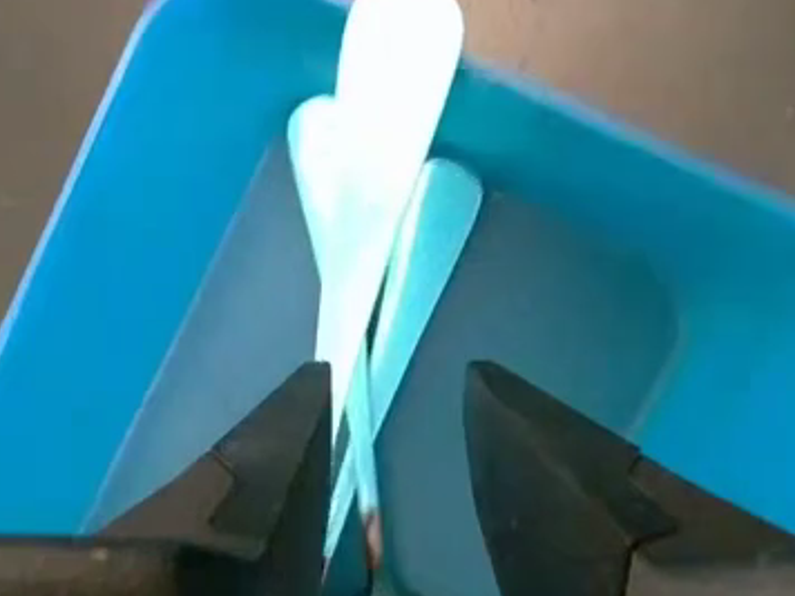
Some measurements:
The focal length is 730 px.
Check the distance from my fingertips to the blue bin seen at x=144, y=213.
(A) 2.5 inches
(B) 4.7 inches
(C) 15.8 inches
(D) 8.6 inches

(A) 2.5 inches

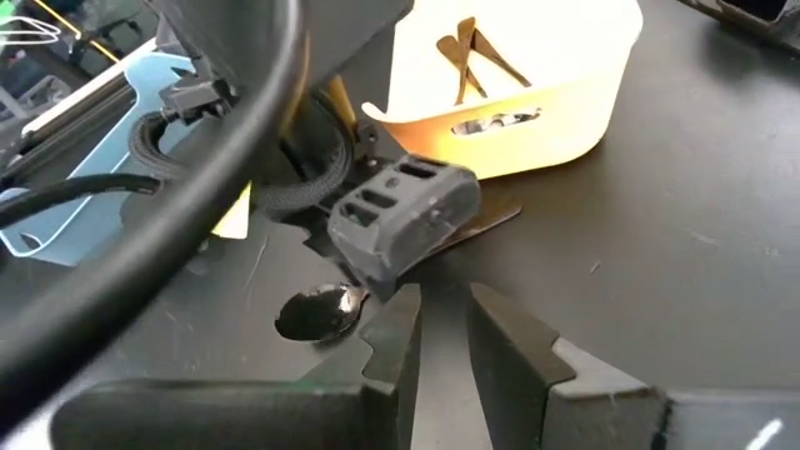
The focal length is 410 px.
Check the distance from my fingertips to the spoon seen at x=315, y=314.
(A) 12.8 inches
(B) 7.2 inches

(B) 7.2 inches

